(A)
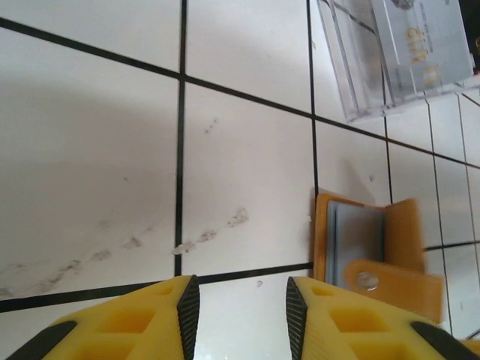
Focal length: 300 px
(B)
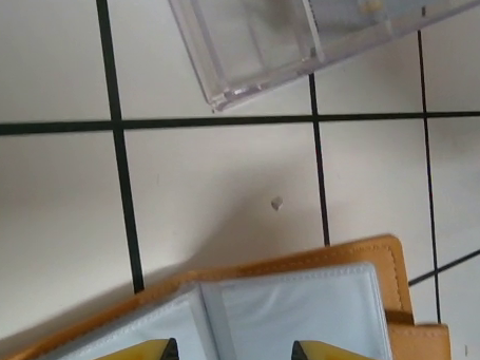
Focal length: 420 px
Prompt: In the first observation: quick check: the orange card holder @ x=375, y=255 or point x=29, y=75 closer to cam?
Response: point x=29, y=75

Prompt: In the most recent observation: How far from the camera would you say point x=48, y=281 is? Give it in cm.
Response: 12.8 cm

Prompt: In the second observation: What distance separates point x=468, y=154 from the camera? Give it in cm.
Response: 29.9 cm

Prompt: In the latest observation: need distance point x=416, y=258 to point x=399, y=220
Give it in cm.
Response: 3.0 cm

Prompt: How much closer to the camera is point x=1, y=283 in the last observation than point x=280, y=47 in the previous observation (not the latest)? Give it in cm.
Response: 7.5 cm

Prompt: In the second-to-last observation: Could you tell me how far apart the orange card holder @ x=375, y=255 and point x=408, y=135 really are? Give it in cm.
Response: 15.0 cm

